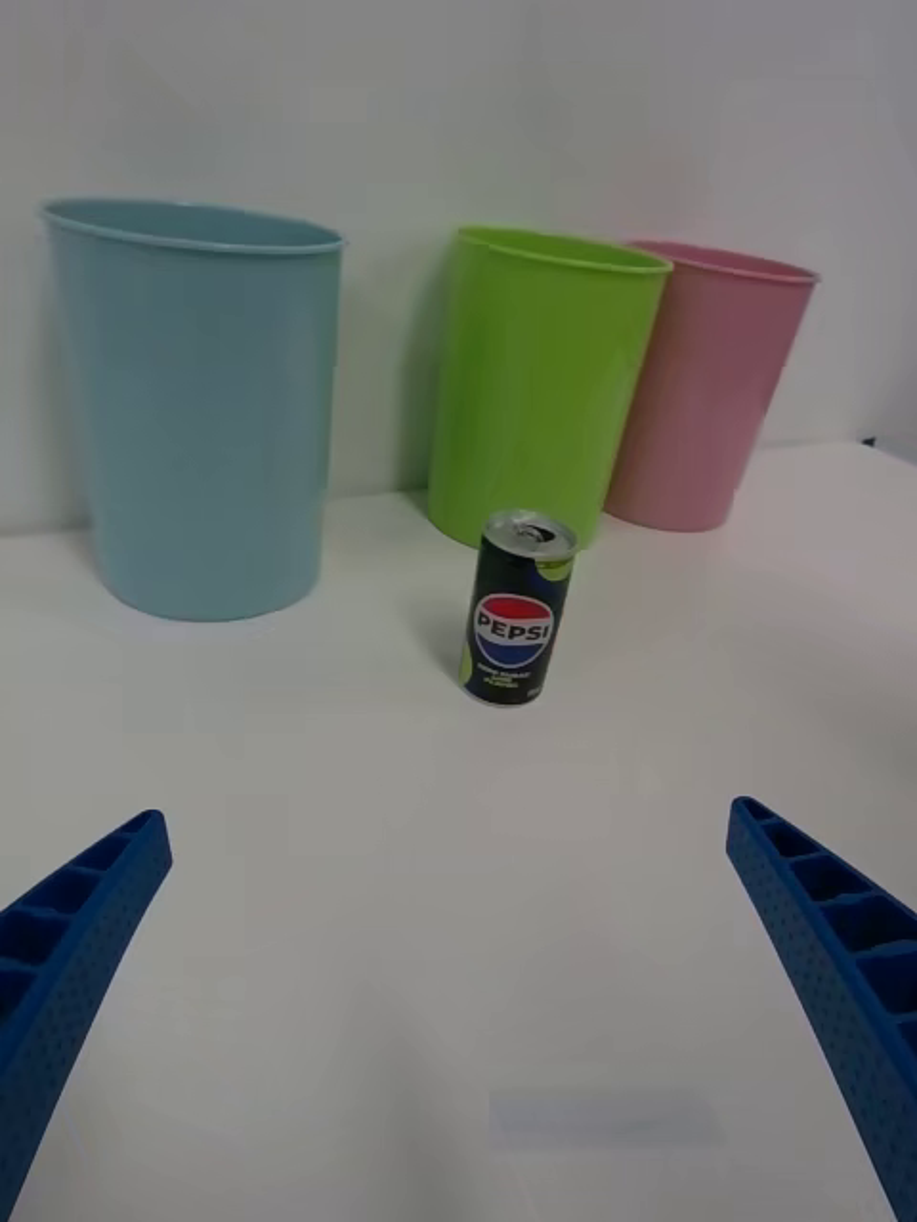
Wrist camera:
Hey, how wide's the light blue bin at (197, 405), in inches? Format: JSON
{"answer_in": 5.8}
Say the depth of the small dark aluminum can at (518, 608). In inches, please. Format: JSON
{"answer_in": 15.9}
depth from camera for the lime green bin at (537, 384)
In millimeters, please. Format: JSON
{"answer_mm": 532}
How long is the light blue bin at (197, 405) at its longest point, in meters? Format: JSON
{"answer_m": 0.268}
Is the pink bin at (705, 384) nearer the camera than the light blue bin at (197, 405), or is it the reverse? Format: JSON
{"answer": "light blue bin"}
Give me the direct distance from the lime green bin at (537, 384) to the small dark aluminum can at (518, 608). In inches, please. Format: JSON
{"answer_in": 8.1}
